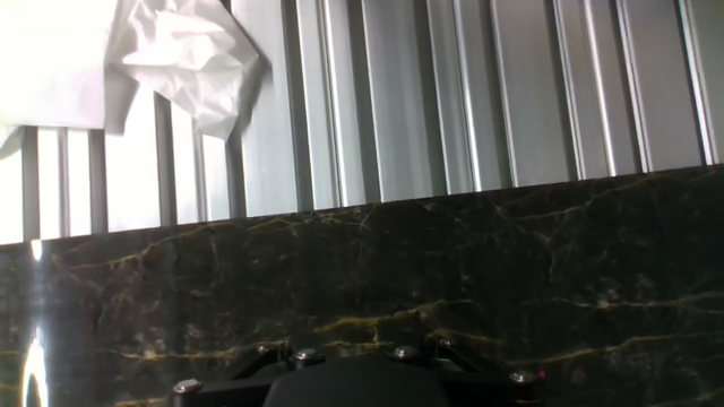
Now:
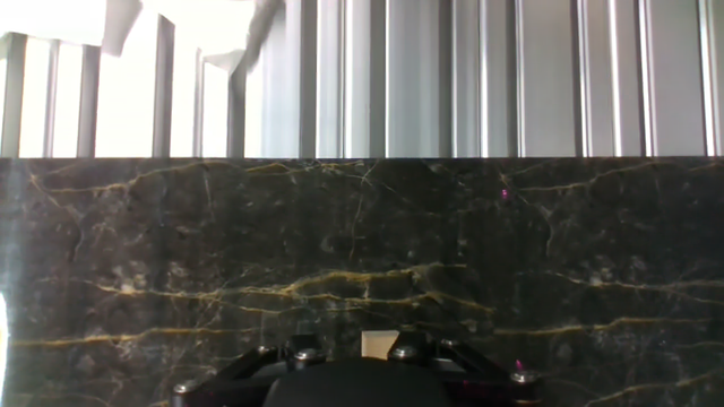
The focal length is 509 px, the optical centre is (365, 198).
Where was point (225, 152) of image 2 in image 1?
[228, 214]
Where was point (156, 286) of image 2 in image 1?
[176, 349]
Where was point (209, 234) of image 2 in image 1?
[221, 294]
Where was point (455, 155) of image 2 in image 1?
[449, 192]
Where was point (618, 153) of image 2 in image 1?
[612, 172]
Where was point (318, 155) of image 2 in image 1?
[316, 207]
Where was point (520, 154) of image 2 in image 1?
[514, 184]
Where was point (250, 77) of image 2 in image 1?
[245, 140]
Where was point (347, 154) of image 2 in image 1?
[344, 203]
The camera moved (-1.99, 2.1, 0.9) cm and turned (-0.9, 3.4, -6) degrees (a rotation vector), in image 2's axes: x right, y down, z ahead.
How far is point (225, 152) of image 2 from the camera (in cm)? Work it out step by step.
Match in image 1: (228, 214)
Lens distortion: small
Without the rotation = (228, 214) rotated by (0.9, -3.4, 6) degrees = (195, 190)
Disparity in y = 190 − 152 = 38 px
Pixels from centre = 190 − 198 = -8 px
Depth = (focal length × move down − pixels from centre × move ahead) / disparity = (509 × 2.1 − (-8) × 0.9) / 38 = (1068.9 − (-7.2)) / 38 = 1076.1 / 38 = 28.3 cm
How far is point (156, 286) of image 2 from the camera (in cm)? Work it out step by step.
Match in image 1: (176, 349)
Lens distortion: small
Without the rotation = (176, 349) rotated by (0.9, -3.4, 6) degrees = (127, 321)
Disparity in y = 321 − 286 = 35 px
Pixels from centre = 321 − 198 = 123 px
Depth = (focal length × move down − pixels from centre × move ahead) / disparity = (509 × 2.1 − 123 × 0.9) / 35 = (1068.9 − 110.7) / 35 = 958.2 / 35 = 27.4 cm
